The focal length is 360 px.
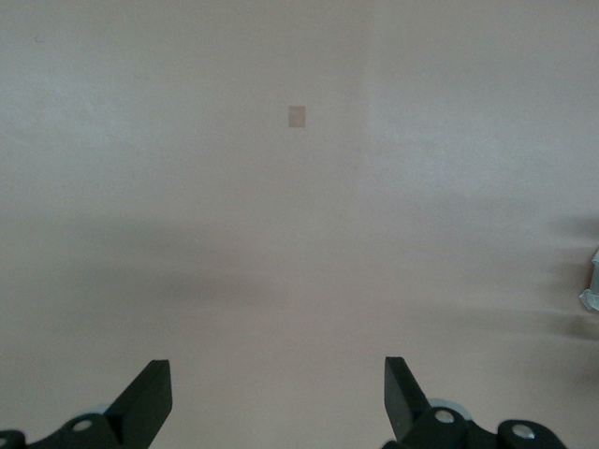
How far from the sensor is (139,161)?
51.6 centimetres

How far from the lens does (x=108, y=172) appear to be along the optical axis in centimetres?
51.7

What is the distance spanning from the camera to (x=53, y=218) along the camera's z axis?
52.5 centimetres

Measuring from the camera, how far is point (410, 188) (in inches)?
20.81

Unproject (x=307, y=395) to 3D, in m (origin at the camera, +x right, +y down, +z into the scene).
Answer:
(0.008, 0.263, 0.570)

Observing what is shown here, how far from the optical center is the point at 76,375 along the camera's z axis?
559 millimetres

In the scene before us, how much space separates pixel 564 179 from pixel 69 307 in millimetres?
765

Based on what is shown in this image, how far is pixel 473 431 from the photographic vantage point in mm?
102

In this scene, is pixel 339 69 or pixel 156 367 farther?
pixel 339 69

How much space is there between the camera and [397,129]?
0.516 metres

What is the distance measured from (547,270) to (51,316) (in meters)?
0.759

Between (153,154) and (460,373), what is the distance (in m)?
0.575

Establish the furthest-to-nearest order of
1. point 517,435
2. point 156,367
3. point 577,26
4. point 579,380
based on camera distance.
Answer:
point 579,380 → point 577,26 → point 156,367 → point 517,435

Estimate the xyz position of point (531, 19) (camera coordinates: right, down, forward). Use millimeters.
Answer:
(316, -290, 497)

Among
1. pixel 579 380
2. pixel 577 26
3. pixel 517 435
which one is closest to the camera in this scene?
pixel 517 435

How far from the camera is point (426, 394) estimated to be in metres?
0.574

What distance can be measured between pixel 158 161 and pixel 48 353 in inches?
13.57

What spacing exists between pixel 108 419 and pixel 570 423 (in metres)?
0.733

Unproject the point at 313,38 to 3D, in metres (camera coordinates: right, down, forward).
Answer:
(0.015, -0.261, 0.497)

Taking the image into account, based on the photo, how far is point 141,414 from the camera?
12.3 centimetres

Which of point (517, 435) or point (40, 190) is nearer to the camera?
point (517, 435)

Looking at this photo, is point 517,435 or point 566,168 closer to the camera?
point 517,435

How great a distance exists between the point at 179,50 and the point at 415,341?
0.549 meters
